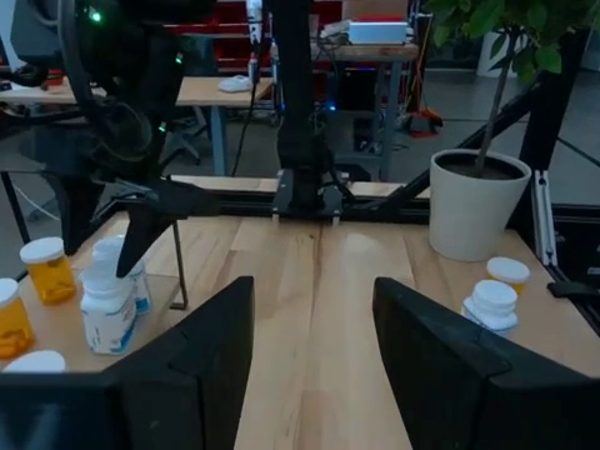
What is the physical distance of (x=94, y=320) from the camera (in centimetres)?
35.8

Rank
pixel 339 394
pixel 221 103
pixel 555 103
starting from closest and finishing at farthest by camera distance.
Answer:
pixel 339 394 < pixel 555 103 < pixel 221 103

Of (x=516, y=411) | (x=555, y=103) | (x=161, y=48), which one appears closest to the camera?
(x=516, y=411)

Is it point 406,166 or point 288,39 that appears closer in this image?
point 288,39

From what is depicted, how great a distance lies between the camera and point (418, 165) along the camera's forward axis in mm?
3292

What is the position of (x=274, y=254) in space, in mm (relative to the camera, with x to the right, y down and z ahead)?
(-41, 46, 635)

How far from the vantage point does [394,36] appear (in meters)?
2.266

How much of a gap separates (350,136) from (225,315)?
3318 millimetres

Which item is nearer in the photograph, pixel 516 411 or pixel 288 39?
pixel 516 411

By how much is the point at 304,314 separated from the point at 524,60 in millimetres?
395

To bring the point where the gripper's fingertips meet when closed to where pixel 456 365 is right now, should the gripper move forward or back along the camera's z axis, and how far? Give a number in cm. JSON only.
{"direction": "back", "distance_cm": 4.2}

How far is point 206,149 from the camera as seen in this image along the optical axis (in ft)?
11.722

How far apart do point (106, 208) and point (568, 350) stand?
734 millimetres

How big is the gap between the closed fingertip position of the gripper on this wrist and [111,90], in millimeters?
287

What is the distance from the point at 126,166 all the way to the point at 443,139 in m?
3.928

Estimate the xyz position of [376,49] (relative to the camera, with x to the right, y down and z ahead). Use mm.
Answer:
(418, -962, 2236)

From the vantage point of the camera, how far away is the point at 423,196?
776 millimetres

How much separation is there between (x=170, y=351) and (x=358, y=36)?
8.217 ft

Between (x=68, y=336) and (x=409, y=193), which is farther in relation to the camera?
(x=409, y=193)

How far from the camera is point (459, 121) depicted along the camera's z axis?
14.459 feet

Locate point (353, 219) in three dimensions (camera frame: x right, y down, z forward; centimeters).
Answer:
(9.4, -1.0, 73.3)

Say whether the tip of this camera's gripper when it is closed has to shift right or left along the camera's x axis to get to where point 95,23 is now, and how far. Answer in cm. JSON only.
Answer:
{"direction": "left", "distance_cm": 14.1}

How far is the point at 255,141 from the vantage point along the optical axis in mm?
3768

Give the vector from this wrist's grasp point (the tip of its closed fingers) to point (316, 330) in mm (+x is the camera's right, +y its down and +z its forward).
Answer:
(14, 107, 378)

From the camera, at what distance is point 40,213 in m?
2.674

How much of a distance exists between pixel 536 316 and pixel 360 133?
2.935 m

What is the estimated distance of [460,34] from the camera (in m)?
0.485
